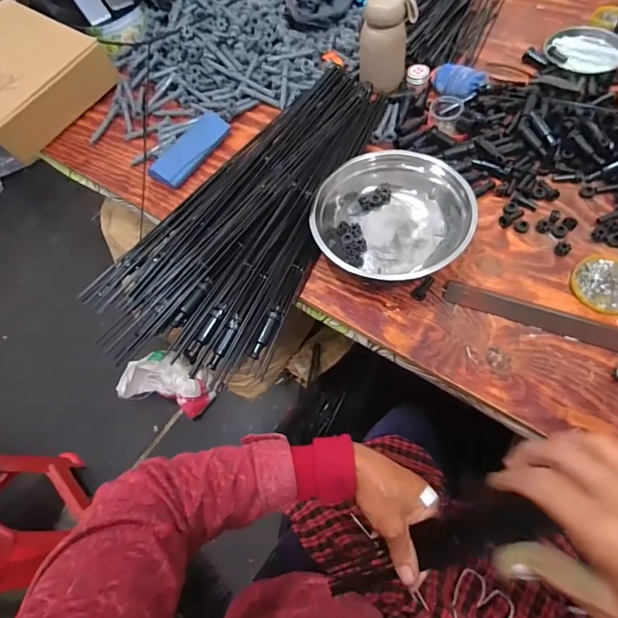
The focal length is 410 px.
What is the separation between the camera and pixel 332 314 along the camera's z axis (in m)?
0.571

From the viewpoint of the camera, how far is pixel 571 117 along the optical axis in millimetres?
633

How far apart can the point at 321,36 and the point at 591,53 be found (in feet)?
1.666

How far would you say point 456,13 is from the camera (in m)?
0.831

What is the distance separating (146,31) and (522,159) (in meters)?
0.825

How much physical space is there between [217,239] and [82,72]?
21.22 inches

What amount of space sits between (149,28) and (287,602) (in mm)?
1100

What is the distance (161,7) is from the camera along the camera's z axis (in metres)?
0.895

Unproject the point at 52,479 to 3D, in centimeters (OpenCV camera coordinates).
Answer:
(-70.2, 46.5, 111.8)

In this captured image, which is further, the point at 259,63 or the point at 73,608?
the point at 259,63

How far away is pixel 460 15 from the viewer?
0.832 meters

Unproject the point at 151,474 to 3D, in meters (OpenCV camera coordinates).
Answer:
(-0.141, 0.149, 0.368)

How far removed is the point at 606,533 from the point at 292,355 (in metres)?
1.052

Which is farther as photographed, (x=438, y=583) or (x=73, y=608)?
(x=438, y=583)

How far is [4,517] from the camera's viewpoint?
1140 mm

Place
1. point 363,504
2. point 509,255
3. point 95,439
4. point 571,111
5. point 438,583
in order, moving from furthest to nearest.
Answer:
point 95,439 > point 571,111 > point 509,255 > point 438,583 > point 363,504

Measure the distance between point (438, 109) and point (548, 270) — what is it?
1.110ft

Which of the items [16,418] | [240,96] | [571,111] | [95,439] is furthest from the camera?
[95,439]

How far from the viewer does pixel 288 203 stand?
0.601 meters

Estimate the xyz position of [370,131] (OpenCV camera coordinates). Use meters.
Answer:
(0.105, -0.306, 0.703)

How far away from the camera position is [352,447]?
1.297ft

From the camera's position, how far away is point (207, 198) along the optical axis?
63.0cm
